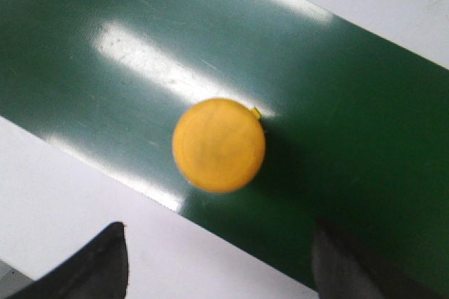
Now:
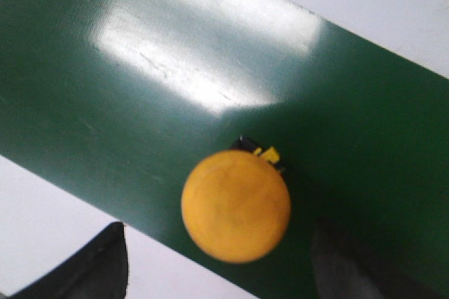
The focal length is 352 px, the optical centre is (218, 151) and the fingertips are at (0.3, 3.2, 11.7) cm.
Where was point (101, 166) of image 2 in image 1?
[102, 132]
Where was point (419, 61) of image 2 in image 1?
[411, 48]
